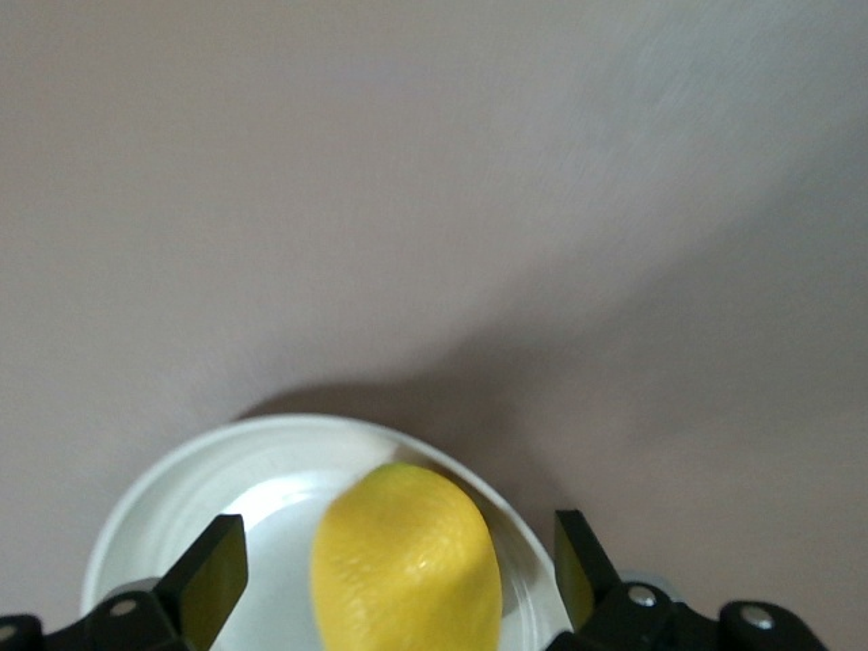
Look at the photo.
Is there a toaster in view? No
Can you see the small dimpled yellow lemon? Yes
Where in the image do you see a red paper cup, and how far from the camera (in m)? Not in view
